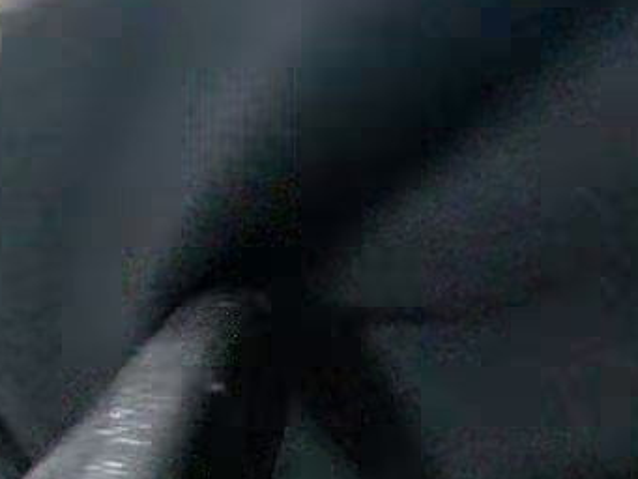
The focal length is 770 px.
Operator: Checking: how far is the surface at (319, 64) from the surface at (322, 100)? Report lengths in centimeters.
Robot: The distance from the surface at (319, 64) to the surface at (322, 100) is 0.4 centimeters.
Operator: distance the surface at (146, 304) and the surface at (77, 87)
Report lengths in centimeters.
Robot: The 3D distance between the surface at (146, 304) and the surface at (77, 87) comes to 2.8 centimeters.
Operator: depth of the surface at (322, 100)
Report lengths in centimeters.
Robot: The image puts the surface at (322, 100) at a depth of 7.8 centimeters.
Operator: If you measured straight from the surface at (498, 268) to the surface at (47, 332) with a ruler, what would you get? Report lengths in centimeters.
Robot: distance from the surface at (498, 268) to the surface at (47, 332) is roughly 5.7 centimeters
Operator: Depth to the surface at (498, 268), please. Report lengths in centimeters.
Robot: In this image, the depth of the surface at (498, 268) is roughly 8.1 centimeters.
Operator: From this vantage point, how far off is the surface at (146, 304)? Report lengths in centimeters.
Robot: The z-distance from the camera to the surface at (146, 304) is 8.9 centimeters.
Operator: Where along the depth axis is the surface at (319, 64), counting from the camera? Report lengths in centimeters.
Robot: As far as I can tell, the surface at (319, 64) is 7.8 centimeters from the camera.
